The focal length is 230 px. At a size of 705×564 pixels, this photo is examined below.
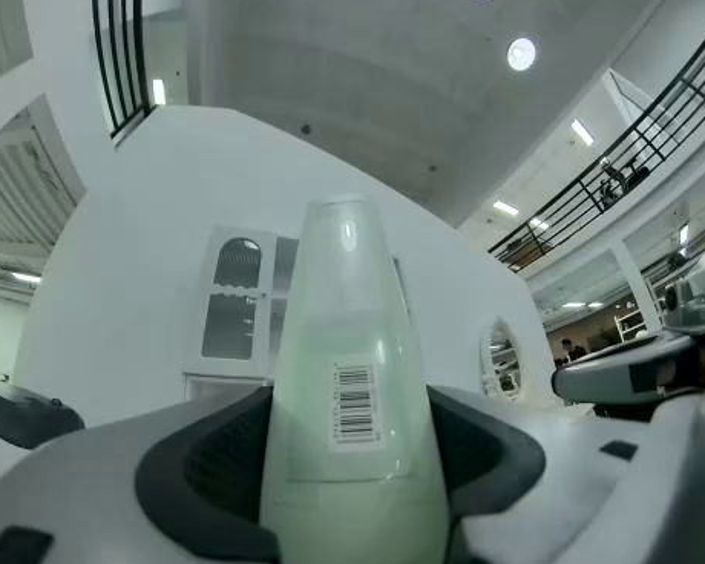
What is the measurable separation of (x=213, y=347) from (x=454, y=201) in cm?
559.1

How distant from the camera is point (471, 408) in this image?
3.10 inches

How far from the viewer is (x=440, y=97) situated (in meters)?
3.53

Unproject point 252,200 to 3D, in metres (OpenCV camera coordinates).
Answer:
(-0.656, -0.536, 1.389)

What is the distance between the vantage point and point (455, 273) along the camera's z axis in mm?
1838

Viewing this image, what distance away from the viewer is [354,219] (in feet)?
0.51

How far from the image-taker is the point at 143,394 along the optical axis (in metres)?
0.65

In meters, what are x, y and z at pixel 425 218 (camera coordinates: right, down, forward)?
(0.677, -0.587, 2.057)

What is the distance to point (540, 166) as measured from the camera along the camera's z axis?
3543mm

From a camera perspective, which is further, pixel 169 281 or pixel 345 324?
pixel 169 281

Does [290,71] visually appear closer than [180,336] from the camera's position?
No

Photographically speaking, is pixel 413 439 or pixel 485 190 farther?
pixel 485 190

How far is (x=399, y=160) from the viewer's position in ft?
15.54

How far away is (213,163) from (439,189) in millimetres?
5346

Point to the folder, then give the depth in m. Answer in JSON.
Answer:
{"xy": [351, 376], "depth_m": 0.097}

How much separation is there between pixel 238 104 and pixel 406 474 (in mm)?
5025

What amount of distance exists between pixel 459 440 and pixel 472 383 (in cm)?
164.7

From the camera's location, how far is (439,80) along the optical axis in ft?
10.64
